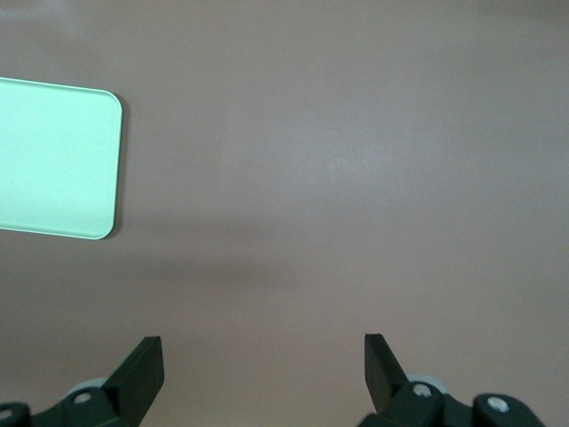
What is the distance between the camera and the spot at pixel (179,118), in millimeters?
613 mm
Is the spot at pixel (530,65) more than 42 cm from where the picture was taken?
yes
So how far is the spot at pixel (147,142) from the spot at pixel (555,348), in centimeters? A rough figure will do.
86 cm
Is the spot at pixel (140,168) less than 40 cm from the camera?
no
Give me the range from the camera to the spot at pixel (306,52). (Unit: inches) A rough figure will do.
24 in
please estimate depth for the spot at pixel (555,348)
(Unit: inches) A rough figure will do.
26 in
